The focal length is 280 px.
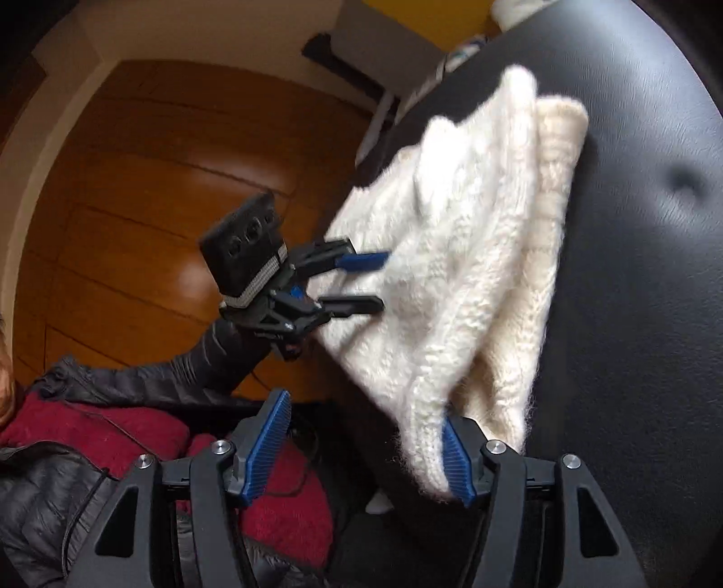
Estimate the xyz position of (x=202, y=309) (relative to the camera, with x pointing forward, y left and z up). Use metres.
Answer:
(1.222, 0.755, 0.032)

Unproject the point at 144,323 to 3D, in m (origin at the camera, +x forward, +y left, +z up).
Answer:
(1.121, 1.076, -0.040)

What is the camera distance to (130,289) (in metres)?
1.069

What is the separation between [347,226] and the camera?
1.142ft

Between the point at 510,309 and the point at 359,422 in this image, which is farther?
the point at 359,422

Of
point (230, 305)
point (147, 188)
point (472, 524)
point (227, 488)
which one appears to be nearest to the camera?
point (227, 488)

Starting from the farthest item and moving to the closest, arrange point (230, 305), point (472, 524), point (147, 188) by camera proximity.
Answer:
point (147, 188), point (230, 305), point (472, 524)

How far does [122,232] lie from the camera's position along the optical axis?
1.011 m

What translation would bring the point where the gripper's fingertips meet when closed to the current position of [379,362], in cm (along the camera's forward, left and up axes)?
(7.8, -1.7, 0.2)

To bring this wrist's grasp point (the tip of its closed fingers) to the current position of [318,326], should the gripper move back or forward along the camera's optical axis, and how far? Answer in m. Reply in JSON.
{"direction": "forward", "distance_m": 0.093}

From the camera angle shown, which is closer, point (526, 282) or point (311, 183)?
point (526, 282)

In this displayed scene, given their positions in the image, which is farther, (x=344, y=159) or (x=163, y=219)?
(x=344, y=159)

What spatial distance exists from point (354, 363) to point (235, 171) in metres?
1.394

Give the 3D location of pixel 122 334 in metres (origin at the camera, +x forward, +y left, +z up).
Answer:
(1.075, 1.221, -0.098)

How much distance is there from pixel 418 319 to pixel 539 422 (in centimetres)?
10.2

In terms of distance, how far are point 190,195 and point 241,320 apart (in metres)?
1.307

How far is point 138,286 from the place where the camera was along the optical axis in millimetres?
1088

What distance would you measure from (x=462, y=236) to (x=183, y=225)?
1414 millimetres

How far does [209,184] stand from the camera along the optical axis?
1164 millimetres

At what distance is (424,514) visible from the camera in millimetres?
146

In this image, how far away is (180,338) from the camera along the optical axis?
1.199 metres

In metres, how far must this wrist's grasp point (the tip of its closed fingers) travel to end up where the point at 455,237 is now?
0.105

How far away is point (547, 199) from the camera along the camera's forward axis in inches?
4.45

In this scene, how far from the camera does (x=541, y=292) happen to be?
117 millimetres

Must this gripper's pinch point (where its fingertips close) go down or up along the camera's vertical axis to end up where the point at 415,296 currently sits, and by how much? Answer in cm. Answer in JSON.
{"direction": "up", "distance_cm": 5.0}

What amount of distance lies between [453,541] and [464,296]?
0.461 feet

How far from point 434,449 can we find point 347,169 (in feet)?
5.151
